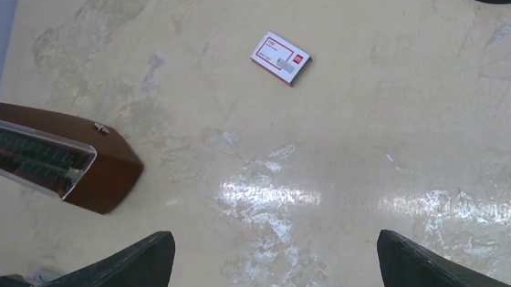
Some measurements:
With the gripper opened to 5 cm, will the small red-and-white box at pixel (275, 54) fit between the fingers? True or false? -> True
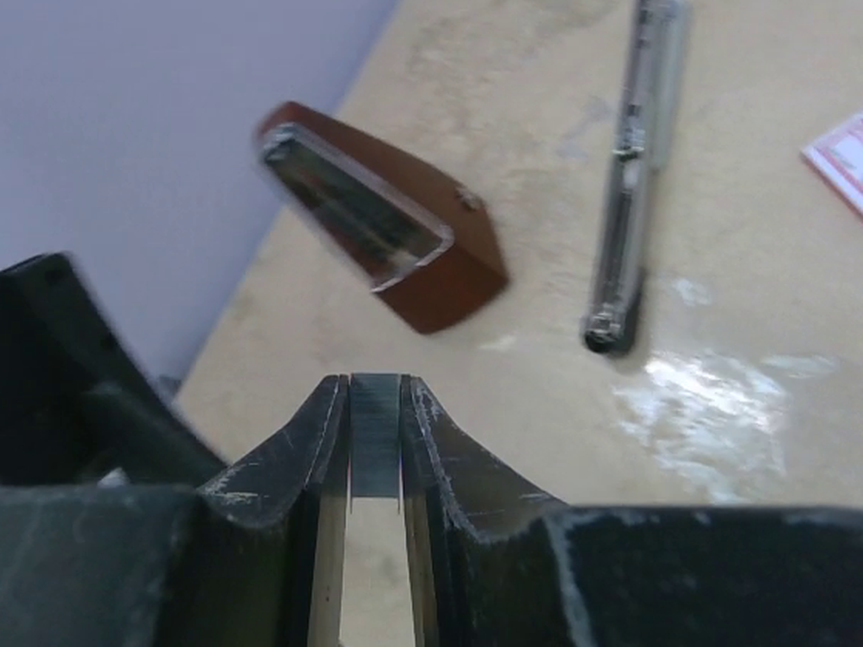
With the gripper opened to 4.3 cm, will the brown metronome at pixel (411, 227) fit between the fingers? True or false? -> False
